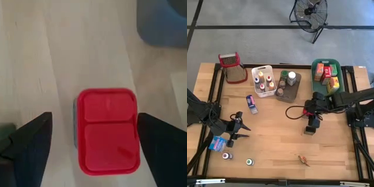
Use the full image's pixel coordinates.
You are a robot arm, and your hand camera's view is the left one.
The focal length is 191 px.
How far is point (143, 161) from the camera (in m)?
0.22
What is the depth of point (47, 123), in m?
0.09
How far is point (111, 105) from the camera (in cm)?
14.5
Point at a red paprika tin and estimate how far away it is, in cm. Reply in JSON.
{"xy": [107, 131], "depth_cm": 14.3}
